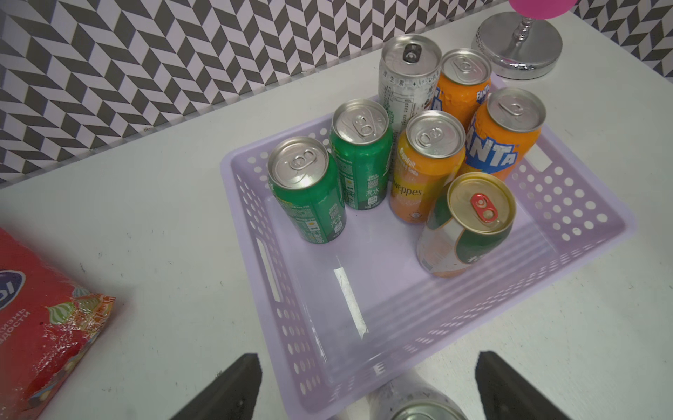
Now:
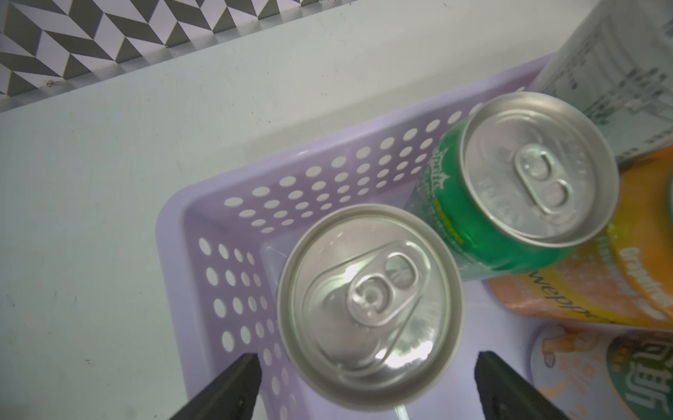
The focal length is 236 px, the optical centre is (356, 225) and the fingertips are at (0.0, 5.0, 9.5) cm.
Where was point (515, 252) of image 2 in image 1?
[354, 149]
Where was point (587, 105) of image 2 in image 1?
[383, 101]
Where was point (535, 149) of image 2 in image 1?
[360, 117]
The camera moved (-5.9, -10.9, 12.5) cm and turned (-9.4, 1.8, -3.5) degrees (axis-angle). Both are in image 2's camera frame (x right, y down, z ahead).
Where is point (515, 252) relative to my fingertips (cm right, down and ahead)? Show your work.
In image 1: (354, 149)
Lens distortion: small
With the camera's turn undone = (354, 149) rotated by (9.4, -1.8, 3.5) degrees = (352, 103)
Shift in x = 352 - 515 = -163 px
Pixels from centre = 352 - 356 = -4 px
Depth = (focal length * move right - pixels from centre * move ahead) / shift = (236 * (-5.9) - (-4) * 12.5) / (-163) = (-1392.4 - (-50)) / (-163) = -1342.4 / (-163) = 8.2 cm
Right of the camera = (x - centre x) * depth / focal length = (515 - 356) * 8.2 / 236 = 5.5 cm
Down from the camera = (y - centre y) * depth / focal length = (252 - 225) * 8.2 / 236 = 0.9 cm
From the fingertips = (right, down, depth) - fingertips = (5.5, 0.9, 8.2) - (0.0, 5.0, 9.5) = (5.5, -4.1, -1.3) cm
Between the fingers? no
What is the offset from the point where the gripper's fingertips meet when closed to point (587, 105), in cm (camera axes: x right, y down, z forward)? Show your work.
In image 1: (383, 101)
Lens distortion: small
With the camera's turn undone = (383, 101) rotated by (9.4, -1.8, 3.5) degrees = (388, 49)
Shift in x = 388 - 587 = -199 px
Pixels from centre = 388 - 356 = 32 px
Depth = (focal length * move right - pixels from centre * move ahead) / shift = (236 * (-5.9) - 32 * 12.5) / (-199) = (-1392.4 - 400) / (-199) = -1792.4 / (-199) = 9.0 cm
Right of the camera ~ 8.7 cm
Down from the camera ~ -4.4 cm
From the fingertips = (right, down, depth) - fingertips = (8.7, -4.4, 9.0) - (0.0, 5.0, 9.5) = (8.7, -9.4, -0.5) cm
Between the fingers? no
